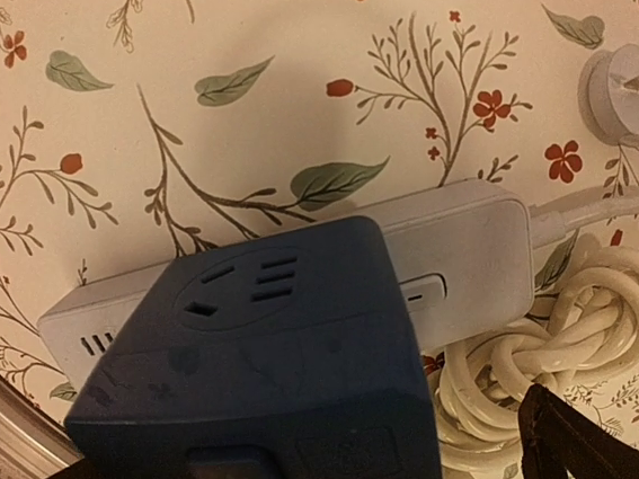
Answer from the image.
1. the white power strip near <463, 242> or the white pronged plug near <632, 90> closer to fingers
The white power strip.
2. Q: lateral offset of the blue plug block near <260, 366> from the end effector's fingertips. I need it in centimetres.
1.5 cm to the left.
